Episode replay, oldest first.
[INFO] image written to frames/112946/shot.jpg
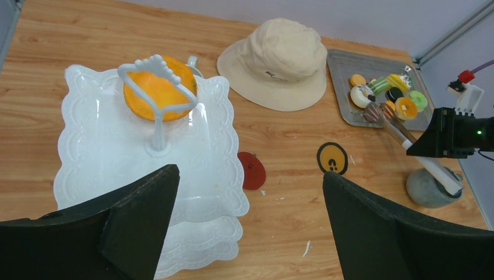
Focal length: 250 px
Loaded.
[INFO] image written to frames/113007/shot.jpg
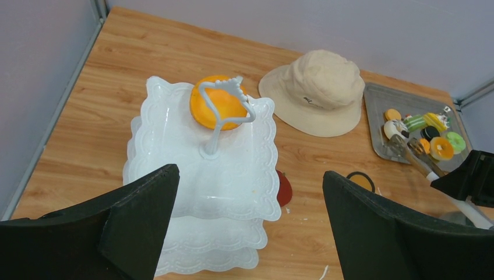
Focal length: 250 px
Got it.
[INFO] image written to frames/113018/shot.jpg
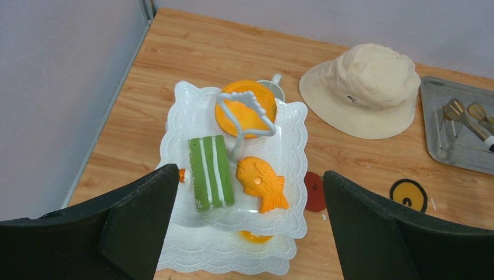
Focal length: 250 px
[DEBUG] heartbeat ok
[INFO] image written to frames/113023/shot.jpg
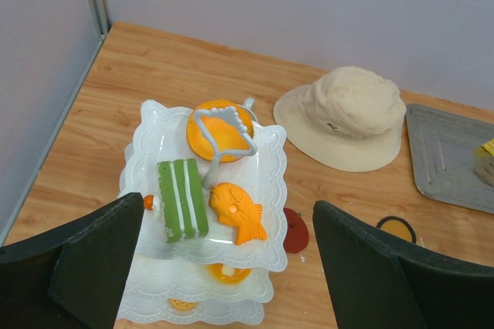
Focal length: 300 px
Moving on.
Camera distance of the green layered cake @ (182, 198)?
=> Approx. 236 mm
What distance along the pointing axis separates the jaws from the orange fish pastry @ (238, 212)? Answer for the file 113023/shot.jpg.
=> Approx. 52 mm
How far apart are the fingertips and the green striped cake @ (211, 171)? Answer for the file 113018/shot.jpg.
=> Approx. 80 mm
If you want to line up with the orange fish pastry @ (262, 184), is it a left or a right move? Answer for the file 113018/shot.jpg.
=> Right
